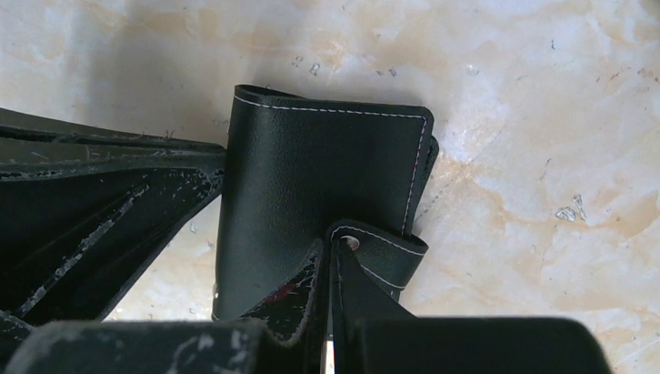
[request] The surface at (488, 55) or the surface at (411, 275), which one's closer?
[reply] The surface at (488, 55)
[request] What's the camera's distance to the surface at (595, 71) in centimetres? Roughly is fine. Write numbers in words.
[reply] Thirteen centimetres
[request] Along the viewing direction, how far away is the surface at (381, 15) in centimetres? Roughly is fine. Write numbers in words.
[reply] Fourteen centimetres
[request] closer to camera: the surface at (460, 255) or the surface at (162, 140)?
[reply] The surface at (162, 140)
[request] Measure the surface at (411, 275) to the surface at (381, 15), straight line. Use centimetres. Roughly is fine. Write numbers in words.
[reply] Ten centimetres
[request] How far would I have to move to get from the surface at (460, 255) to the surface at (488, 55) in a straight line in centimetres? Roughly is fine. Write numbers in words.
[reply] Eight centimetres
